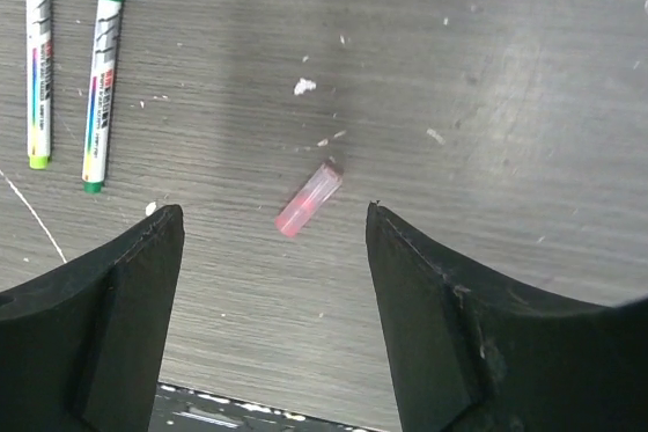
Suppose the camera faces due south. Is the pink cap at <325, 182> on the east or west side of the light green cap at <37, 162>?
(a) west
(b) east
(a)

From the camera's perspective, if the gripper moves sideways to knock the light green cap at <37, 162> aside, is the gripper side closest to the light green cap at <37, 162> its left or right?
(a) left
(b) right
(a)

